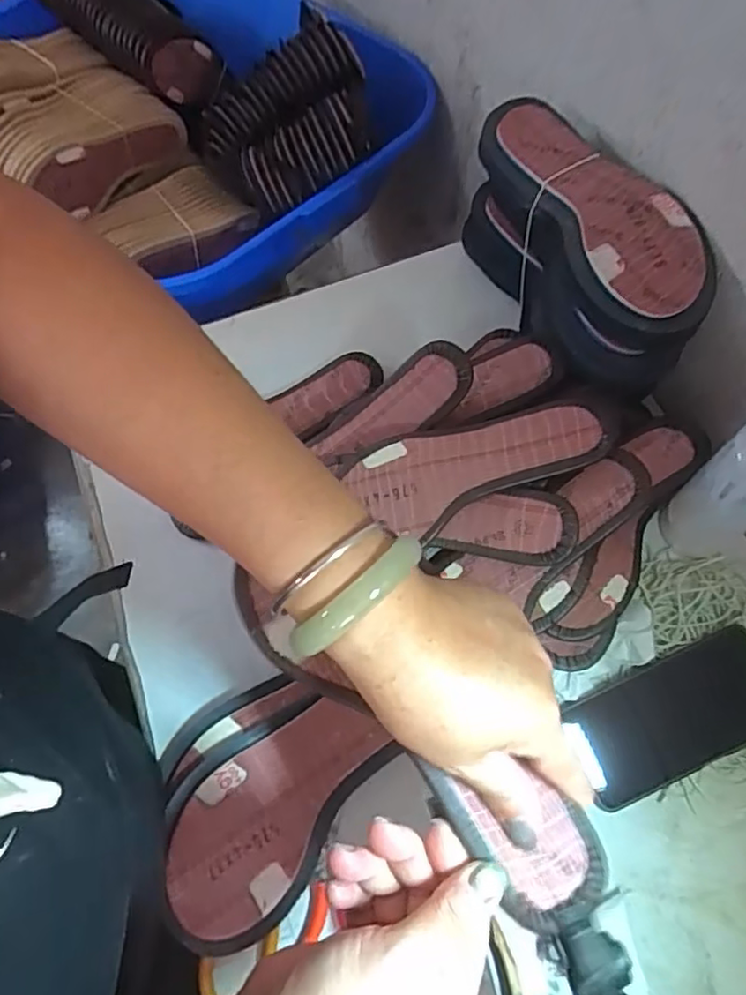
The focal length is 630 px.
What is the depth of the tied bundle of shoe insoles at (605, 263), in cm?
54.4
